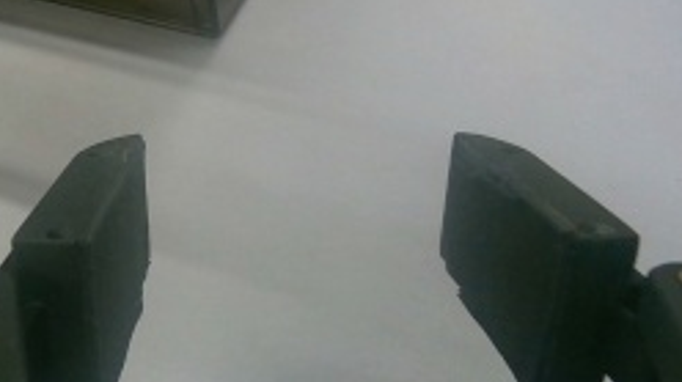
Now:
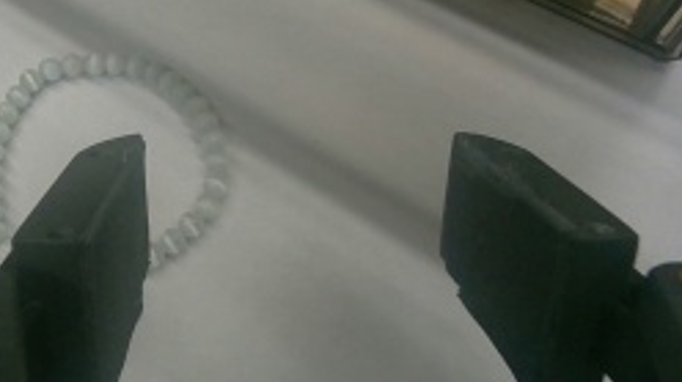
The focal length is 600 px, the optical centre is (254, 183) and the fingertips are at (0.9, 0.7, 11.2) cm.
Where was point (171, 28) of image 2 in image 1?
out of view
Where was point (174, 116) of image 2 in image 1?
out of view
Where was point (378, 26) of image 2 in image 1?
[12, 60]
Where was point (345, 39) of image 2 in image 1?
out of view
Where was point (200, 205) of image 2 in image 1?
out of view
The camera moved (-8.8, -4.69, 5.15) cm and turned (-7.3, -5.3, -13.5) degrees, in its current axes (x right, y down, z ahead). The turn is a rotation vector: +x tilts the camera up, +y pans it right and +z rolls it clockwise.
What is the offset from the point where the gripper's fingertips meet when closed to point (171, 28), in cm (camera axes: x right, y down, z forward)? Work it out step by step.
Match in image 1: out of view, so can't triangulate
Estimated depth ≈ 16.8 cm
Right of the camera = (x − centre x) × depth ÷ focal length = (171 − 254) × 16.8 ÷ 600 = -2.3 cm
Down from the camera = (y − centre y) × depth ÷ focal length = (28 − 183) × 16.8 ÷ 600 = -4.3 cm
Offset = (right, down, depth) − fingertips = (-2.3, -4.3, 16.8) − (0.9, 0.7, 11.2) = (-3.2, -5.0, 5.6) cm
Between the fingers? no
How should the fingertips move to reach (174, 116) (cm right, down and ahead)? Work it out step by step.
Match in image 1: out of view, so can't triangulate
Estimated depth ≈ 15.4 cm
Right of the camera = (x − centre x) × depth ÷ focal length = (174 − 254) × 15.4 ÷ 600 = -2.1 cm
Down from the camera = (y − centre y) × depth ÷ focal length = (116 − 183) × 15.4 ÷ 600 = -1.7 cm
Offset = (right, down, depth) − fingertips = (-2.1, -1.7, 15.4) − (0.9, 0.7, 11.2) = (-3.0, -2.4, 4.2) cm
Between the fingers? no
